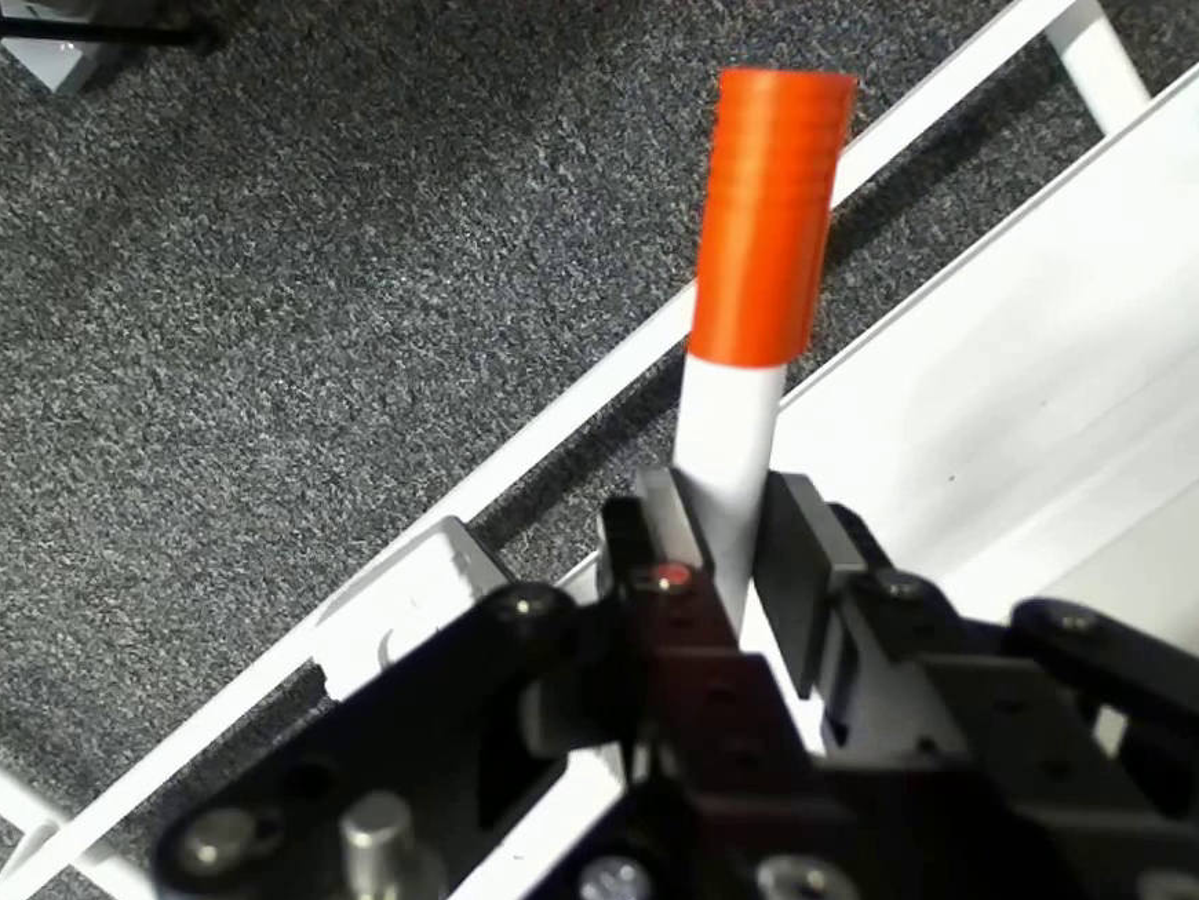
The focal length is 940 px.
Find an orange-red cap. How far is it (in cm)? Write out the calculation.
Pixel: (783, 108)
Edges: (751, 365), (789, 72)
Apparent size = √((789 − 751)² + (365 − 72)²) = 295 px
Physical size ≈ 4.5 cm
Depth = focal length × physical size / apparent size = 940 × 4.5 / 295 = 14.3 cm
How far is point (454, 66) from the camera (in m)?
0.875
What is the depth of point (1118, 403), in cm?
30.1
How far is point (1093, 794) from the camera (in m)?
0.086
